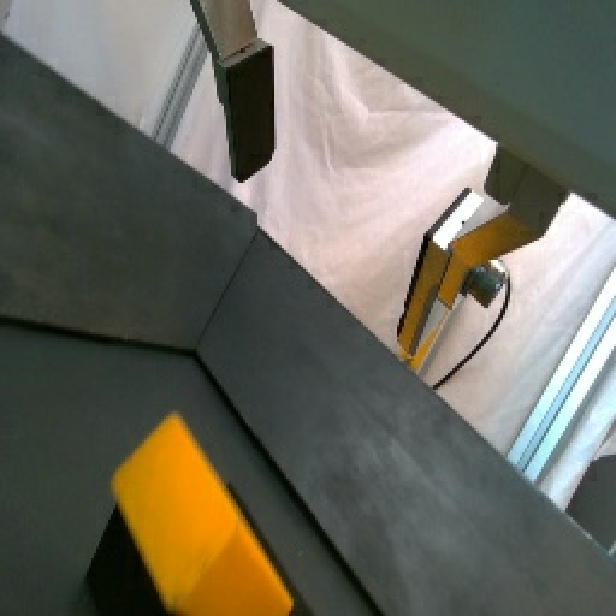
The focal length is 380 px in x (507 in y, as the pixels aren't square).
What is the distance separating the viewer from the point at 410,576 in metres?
0.364

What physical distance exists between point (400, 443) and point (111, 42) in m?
0.917

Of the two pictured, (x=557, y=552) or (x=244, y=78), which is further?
(x=557, y=552)

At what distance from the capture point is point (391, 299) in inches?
24.52

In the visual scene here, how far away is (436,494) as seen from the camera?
0.408 m

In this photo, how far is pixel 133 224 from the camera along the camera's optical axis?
45.0 centimetres

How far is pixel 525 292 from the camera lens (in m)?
0.531

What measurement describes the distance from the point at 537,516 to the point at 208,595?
39.4 centimetres

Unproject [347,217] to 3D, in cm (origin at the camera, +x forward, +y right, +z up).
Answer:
(70.2, 8.7, 13.0)

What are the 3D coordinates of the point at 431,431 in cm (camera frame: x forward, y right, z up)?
(44.9, 15.7, -10.9)

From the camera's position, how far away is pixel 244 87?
13.5cm

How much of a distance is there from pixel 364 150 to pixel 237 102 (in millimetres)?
627

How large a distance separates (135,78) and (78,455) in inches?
34.05

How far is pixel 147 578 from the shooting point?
0.196m

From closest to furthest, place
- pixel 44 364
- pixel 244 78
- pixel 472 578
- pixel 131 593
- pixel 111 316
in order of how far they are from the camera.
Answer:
pixel 244 78 < pixel 131 593 < pixel 44 364 < pixel 472 578 < pixel 111 316

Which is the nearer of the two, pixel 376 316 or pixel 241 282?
pixel 241 282

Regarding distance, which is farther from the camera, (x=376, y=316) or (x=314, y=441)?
(x=376, y=316)

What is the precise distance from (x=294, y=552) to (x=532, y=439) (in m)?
0.329

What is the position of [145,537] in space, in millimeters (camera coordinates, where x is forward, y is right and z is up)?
(138, -57, -63)

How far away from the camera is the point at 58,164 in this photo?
384 millimetres

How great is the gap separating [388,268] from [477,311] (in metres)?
0.146

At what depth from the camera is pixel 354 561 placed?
370 mm

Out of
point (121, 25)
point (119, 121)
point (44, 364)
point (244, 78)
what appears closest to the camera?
point (244, 78)
